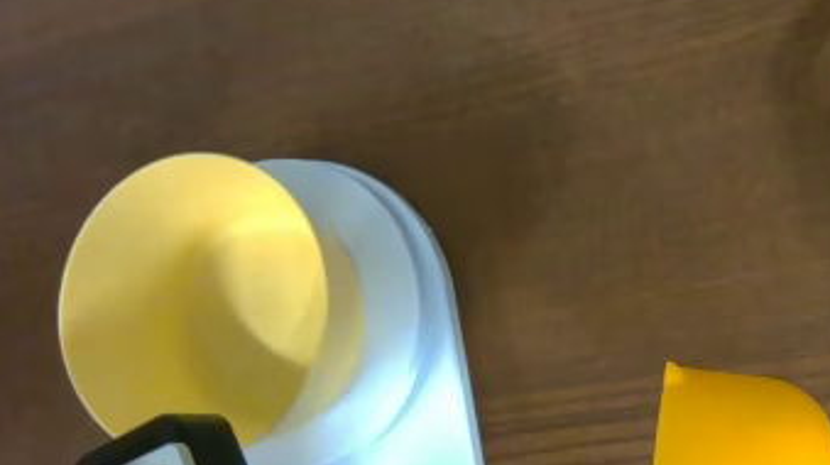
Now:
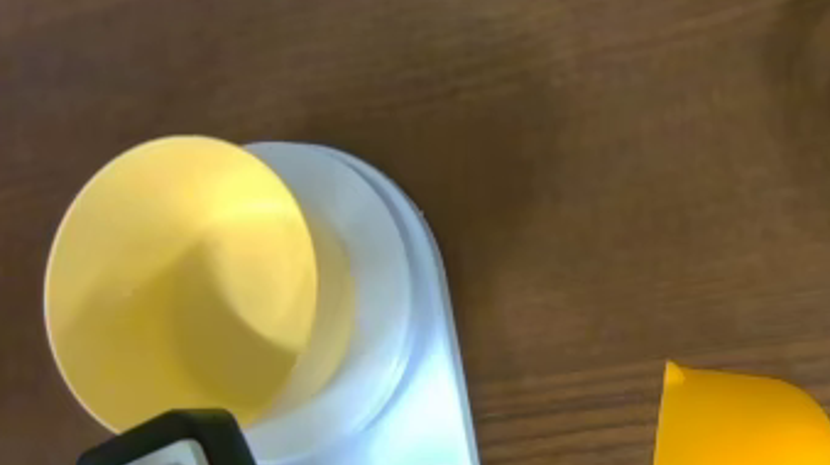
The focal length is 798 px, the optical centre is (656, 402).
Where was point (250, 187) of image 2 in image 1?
[261, 203]
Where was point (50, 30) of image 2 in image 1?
[66, 48]
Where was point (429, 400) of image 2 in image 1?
[437, 413]
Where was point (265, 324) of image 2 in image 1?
[275, 338]
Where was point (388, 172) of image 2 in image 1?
[397, 188]
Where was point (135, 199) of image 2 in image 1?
[150, 214]
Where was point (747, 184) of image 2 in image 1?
[754, 201]
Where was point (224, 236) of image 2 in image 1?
[235, 251]
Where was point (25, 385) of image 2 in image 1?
[36, 397]
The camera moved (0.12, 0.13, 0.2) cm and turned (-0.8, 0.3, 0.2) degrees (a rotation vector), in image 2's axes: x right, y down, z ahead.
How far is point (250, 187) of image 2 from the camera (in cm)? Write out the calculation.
Same point in image 1: (261, 203)
Lens distortion: small
Without the rotation = (261, 203) rotated by (0.8, -0.3, -0.2) degrees = (254, 192)
Disparity in y = 192 - 187 = 5 px, too small to triangulate
Depth by eye ≈ 32.2 cm
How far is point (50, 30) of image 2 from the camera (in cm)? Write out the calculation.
Same point in image 1: (66, 48)
Lens distortion: too large to triangulate
Depth by eye ≈ 42.0 cm
